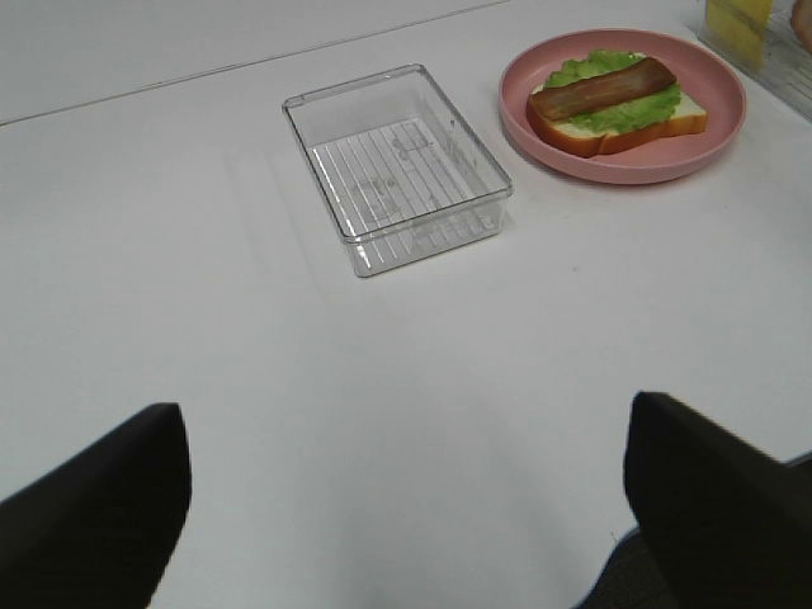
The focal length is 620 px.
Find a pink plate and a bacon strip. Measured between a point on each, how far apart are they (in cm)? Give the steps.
Pink plate: at (712, 83), depth ≈ 57.0 cm
Bacon strip: at (593, 94), depth ≈ 54.8 cm
Offset in the image plane ≈ 11.5 cm
Depth offset = 57.0 − 54.8 = 2.2 cm
Straight-line distance = √(offset in the image plane² + depth offset²) = √(11.5² + 2.2²) = 11.7 cm
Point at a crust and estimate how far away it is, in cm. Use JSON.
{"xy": [613, 142], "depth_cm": 52.8}
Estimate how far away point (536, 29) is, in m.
0.690
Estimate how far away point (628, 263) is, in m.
0.466
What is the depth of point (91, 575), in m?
0.086
